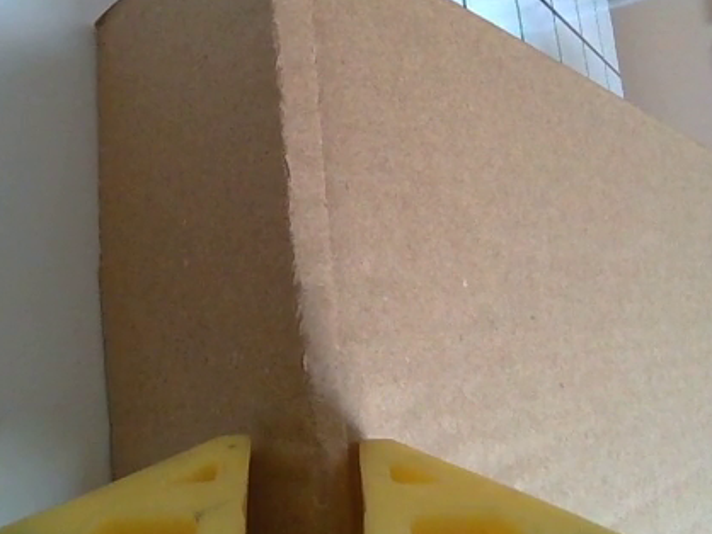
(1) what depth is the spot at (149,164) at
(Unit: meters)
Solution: 0.112 meters
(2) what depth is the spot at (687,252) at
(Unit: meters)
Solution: 0.239 meters
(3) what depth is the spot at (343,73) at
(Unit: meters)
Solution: 0.106 meters
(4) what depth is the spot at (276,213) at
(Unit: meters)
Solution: 0.093 meters
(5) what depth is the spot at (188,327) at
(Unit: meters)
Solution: 0.104 meters
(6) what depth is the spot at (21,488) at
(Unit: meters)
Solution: 0.103 meters
